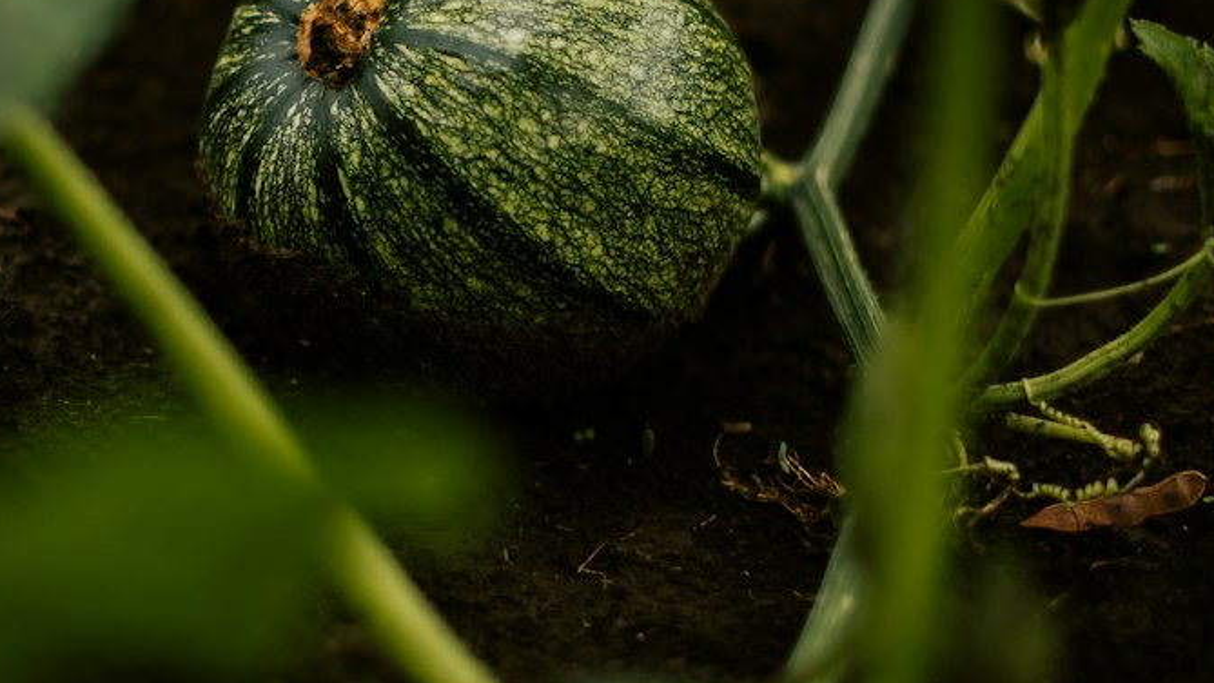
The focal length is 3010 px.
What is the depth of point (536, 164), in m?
0.89
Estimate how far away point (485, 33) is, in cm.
89.8
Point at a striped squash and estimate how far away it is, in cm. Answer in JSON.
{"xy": [485, 111], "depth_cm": 89.2}
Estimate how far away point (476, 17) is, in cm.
90.1
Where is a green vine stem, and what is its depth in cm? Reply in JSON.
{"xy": [283, 458], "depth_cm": 72.0}
